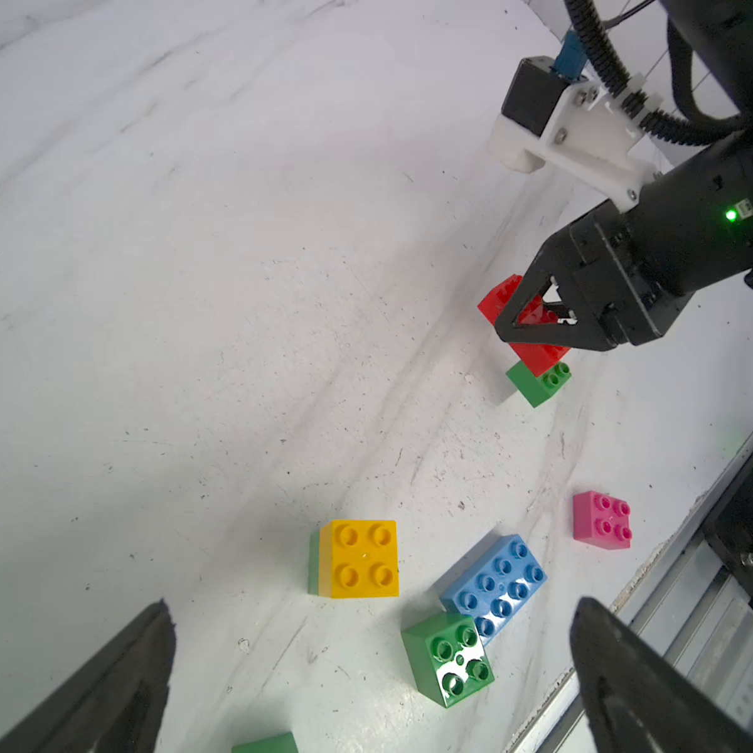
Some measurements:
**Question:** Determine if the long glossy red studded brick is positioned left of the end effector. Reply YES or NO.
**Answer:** NO

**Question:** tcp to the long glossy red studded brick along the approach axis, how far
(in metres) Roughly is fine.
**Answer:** Approx. 0.20 m

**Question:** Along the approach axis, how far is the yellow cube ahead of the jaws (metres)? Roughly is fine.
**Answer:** Approx. 0.07 m

